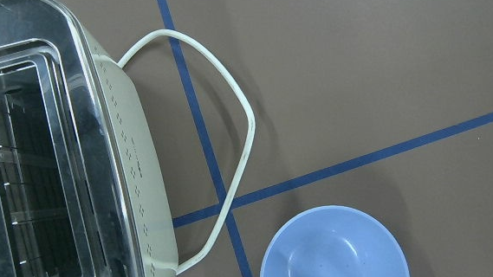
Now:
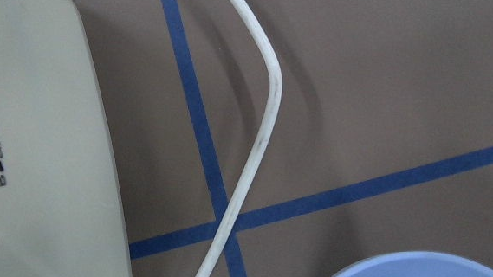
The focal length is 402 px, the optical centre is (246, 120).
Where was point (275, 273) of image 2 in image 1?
[255, 231]
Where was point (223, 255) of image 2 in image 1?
[225, 222]
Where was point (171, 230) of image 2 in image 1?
[193, 211]
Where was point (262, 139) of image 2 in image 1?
[245, 154]
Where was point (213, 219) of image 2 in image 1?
[217, 202]
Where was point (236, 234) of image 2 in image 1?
[232, 210]
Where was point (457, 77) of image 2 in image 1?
[351, 114]
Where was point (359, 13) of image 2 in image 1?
[296, 79]
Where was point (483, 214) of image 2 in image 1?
[368, 190]
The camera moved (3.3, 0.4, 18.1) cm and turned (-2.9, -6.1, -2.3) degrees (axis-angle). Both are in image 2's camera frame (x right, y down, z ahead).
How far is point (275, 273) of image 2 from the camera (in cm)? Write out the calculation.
Match in image 1: (255, 231)
Lens distortion: small
Corrected for the turn = (255, 231) rotated by (2.9, 6.1, 2.3) degrees = (294, 211)
Disparity in y = 211 - 273 = -62 px
Pixels from centre = 211 - 120 = 91 px
Depth = (focal length * move down - pixels from centre * move ahead) / disparity = (402 * 0.4 - 91 * 18.1) / (-62) = (160.8 - 1647.1) / (-62) = -1486.3 / (-62) = 24.0 cm
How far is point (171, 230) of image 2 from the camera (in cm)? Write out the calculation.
Match in image 1: (193, 211)
Lens distortion: small
Corrected for the turn = (193, 211) rotated by (2.9, 6.1, 2.3) degrees = (233, 188)
Disparity in x = 233 - 171 = 62 px
Pixels from centre = 233 - 246 = -13 px
Depth = (focal length * move right - pixels from centre * move ahead) / disparity = (402 * 3.3 - (-13) * 18.1) / 62 = (1326.6 - (-235.3)) / 62 = 1561.9 / 62 = 25.2 cm
